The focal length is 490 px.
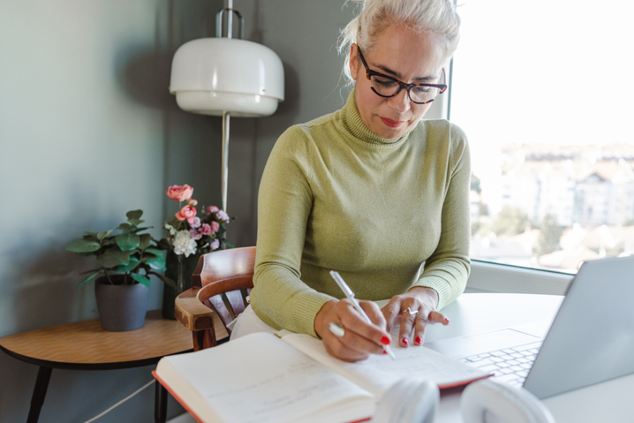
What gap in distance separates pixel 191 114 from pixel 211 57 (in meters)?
0.51

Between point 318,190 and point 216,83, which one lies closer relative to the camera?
point 318,190

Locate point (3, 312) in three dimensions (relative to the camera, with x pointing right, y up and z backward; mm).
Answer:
(-1026, -330, -1620)

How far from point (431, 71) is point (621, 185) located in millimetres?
876

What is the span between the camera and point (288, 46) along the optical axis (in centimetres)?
224

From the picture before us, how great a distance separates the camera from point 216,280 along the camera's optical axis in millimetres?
1293

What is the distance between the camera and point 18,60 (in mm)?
1595

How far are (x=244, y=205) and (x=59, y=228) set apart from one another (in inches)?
35.2

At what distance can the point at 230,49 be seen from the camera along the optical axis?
1.86 meters

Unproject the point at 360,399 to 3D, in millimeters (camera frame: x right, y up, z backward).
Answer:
(46, -198, -518)

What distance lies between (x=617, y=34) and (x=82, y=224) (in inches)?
74.9

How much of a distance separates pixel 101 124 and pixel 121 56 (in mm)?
297

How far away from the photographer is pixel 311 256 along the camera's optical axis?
113 centimetres

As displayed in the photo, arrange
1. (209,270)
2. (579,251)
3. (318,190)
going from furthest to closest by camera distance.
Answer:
(579,251), (209,270), (318,190)

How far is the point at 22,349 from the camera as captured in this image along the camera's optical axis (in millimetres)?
1521

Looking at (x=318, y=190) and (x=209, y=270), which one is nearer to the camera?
(x=318, y=190)

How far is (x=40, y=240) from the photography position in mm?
1701

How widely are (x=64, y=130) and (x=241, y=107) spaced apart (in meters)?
0.64

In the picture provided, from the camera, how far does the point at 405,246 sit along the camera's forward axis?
113 centimetres

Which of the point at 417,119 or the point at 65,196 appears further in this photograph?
the point at 65,196

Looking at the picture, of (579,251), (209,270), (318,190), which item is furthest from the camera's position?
(579,251)

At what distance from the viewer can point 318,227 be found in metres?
1.09

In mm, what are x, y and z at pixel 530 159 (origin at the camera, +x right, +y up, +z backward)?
(749, 183, -1733)
